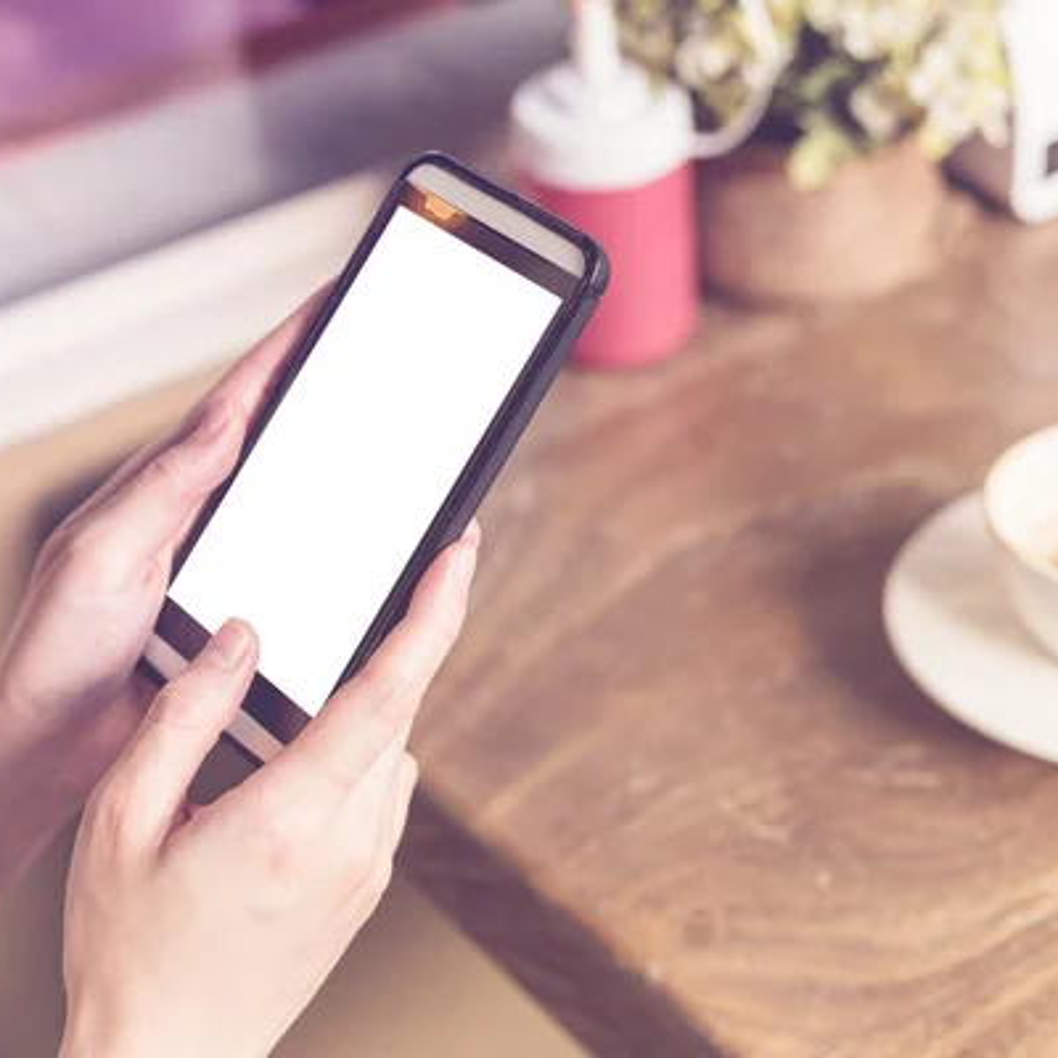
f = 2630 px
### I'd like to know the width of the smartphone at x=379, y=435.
6 cm

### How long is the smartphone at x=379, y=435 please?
15 cm

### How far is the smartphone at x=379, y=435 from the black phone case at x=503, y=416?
4 cm

